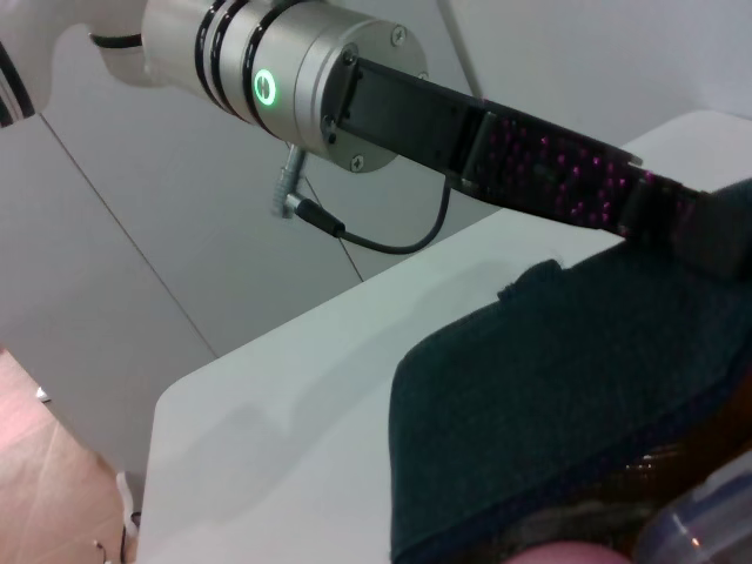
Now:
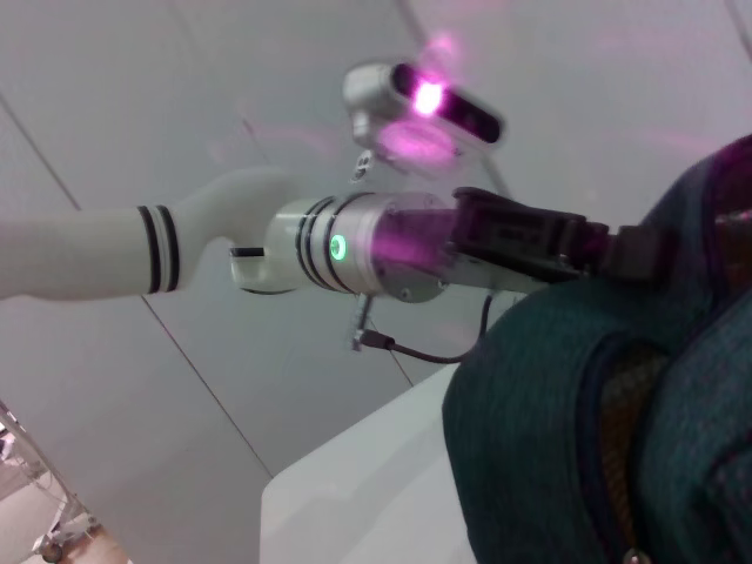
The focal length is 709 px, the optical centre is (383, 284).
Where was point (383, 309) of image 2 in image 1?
[314, 163]
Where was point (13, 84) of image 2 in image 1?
out of view
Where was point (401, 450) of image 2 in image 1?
[308, 387]
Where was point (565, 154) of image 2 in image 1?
[527, 36]
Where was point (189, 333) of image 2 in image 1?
[98, 170]
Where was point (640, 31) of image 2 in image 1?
out of view
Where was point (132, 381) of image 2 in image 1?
[35, 216]
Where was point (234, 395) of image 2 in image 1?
[149, 239]
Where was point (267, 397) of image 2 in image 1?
[185, 244]
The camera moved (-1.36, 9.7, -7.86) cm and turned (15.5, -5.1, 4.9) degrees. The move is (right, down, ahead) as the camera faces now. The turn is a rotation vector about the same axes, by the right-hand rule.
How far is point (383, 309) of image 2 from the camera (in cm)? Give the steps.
Same point in image 1: (314, 163)
Lens distortion: small
With the camera's turn undone = (314, 163) rotated by (-15.5, 5.1, -4.9) degrees = (376, 360)
Disparity in y = 360 - 309 = 51 px
Pixels from centre = 360 - 284 = 76 px
Depth = (focal length * move down - pixels from centre * move ahead) / disparity = (709 * 9.7 - 76 * (-7.86)) / 51 = (6877.3 - (-597.36)) / 51 = 7474.66 / 51 = 146.6 cm
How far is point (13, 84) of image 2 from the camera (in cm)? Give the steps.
Same point in image 1: out of view, so can't triangulate
Estimated depth ~ 130.4 cm
